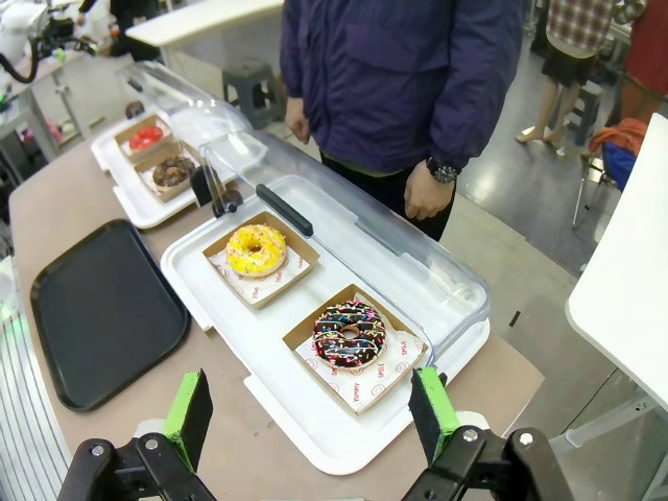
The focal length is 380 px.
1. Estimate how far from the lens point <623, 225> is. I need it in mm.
Its depth is about 630 millimetres.
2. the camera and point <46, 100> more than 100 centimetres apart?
Yes.
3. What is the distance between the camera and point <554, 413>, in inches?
Roughly 44.7 inches.
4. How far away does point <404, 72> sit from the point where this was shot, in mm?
Somewhere near 567 millimetres.
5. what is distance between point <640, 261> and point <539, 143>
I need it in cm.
Approximately 190.3 centimetres.
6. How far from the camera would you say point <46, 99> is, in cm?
229.5 centimetres from the camera.
